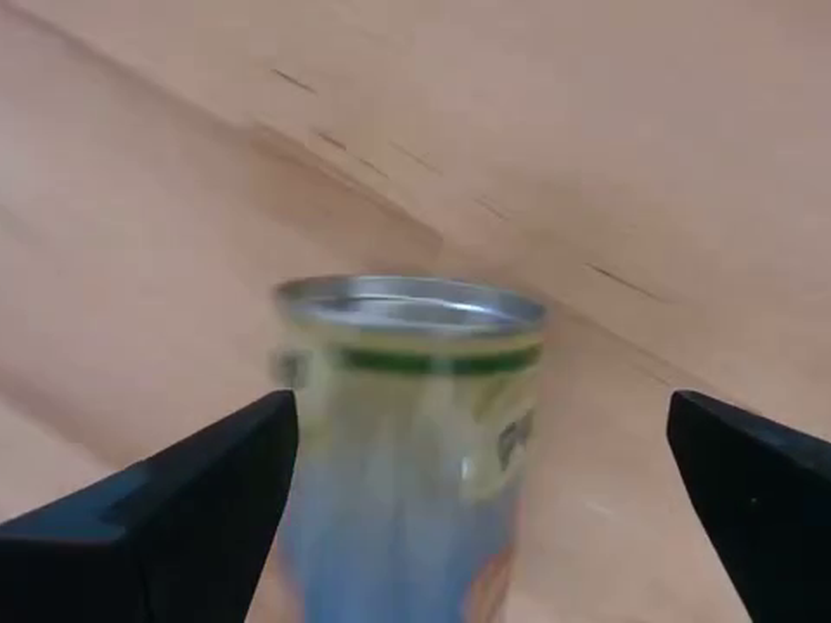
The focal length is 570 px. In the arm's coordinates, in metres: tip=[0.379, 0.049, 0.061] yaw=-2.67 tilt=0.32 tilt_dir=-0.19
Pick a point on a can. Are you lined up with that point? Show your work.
Can: pixel (411, 355)
Where the gripper would land: (525, 350)
Error right in the image ≈ -0.025 m
Error up in the image ≈ 0.003 m
Image right, in the arm's axes = (cos(yaw), sin(yaw)) = (cos(-2.67), sin(-2.67)) = (-0.891, -0.454)
Image up, in the arm's axes = (-sin(yaw), cos(yaw)) = (0.454, -0.891)
Move = error right × image right + error up × image up = -0.025 × (-0.891, -0.454) + 0.003 × (0.454, -0.891) = (0.024, 0.009) m
Target = tip + move = (0.379, 0.049) + (0.024, 0.009) = (0.403, 0.058) m
Distance to move = √(0.024² + 0.009²) = 0.026 m
Lined up (within 0.02 m)? 0.026 ≥ 0.02, so no
